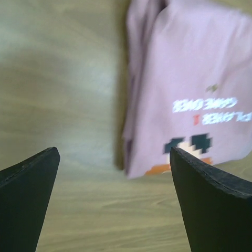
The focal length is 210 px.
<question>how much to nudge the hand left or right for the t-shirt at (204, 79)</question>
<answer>right by 4.4 inches</answer>
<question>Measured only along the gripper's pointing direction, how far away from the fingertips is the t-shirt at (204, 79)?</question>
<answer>around 5.3 inches</answer>
